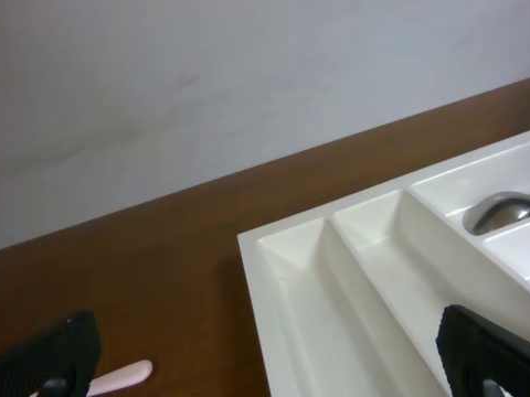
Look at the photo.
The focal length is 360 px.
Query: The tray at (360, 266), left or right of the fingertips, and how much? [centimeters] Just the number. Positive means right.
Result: 7.4
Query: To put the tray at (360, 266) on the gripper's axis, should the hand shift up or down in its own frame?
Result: down
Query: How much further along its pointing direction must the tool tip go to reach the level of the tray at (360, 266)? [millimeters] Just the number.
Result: 173
